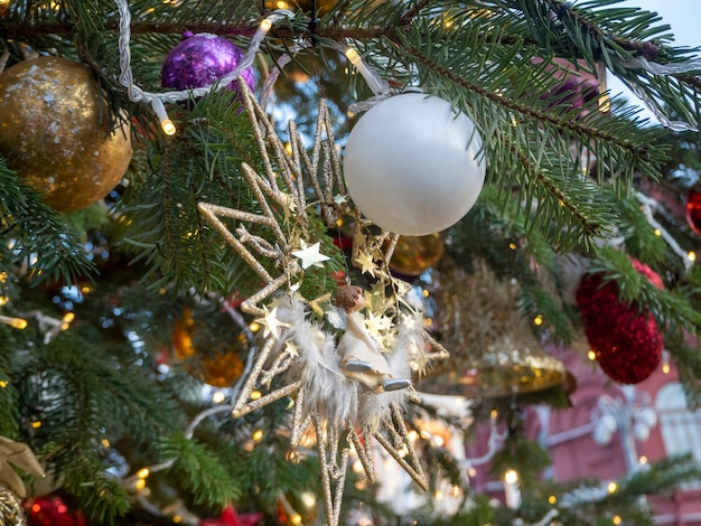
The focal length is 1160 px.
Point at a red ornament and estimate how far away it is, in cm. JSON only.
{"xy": [620, 329], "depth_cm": 97.9}
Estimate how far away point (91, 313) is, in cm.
128.9
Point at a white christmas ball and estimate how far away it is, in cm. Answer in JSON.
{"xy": [413, 165], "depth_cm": 62.6}
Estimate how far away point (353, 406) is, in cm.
66.6
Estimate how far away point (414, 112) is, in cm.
63.4
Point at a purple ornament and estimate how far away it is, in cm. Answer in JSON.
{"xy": [203, 63], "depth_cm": 70.4}
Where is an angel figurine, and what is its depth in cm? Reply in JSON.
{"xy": [363, 347], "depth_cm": 66.6}
